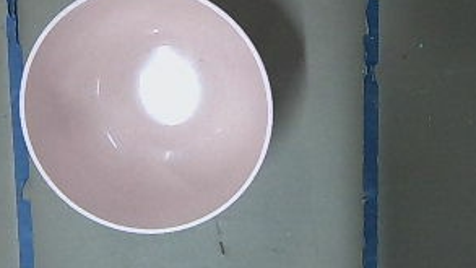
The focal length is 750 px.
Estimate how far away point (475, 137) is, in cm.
50.2
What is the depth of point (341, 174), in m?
0.510
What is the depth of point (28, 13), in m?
0.502
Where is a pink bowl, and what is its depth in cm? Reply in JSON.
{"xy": [145, 108], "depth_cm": 50.0}
